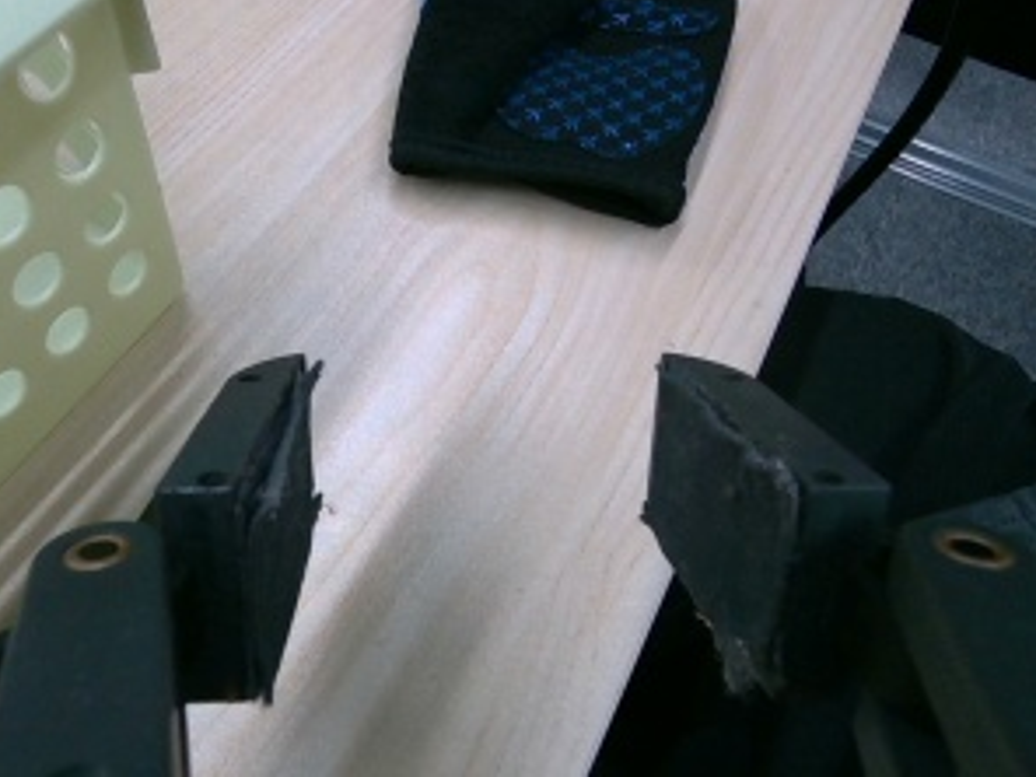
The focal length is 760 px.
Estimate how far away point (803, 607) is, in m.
0.07
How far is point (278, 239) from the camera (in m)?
0.17
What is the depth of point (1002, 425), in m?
0.27
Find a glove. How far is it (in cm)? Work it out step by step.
Position in the image: (575, 33)
Opposite edges: (419, 33), (710, 94)
Size in pixels = sqrt((710 - 419)**2 + (94 - 33)**2) = 297 px
True size ~ 7.5 cm
Distance from the camera = focal length * true size / size in pixels = 760 * 7.5 / 297 = 19.2 cm
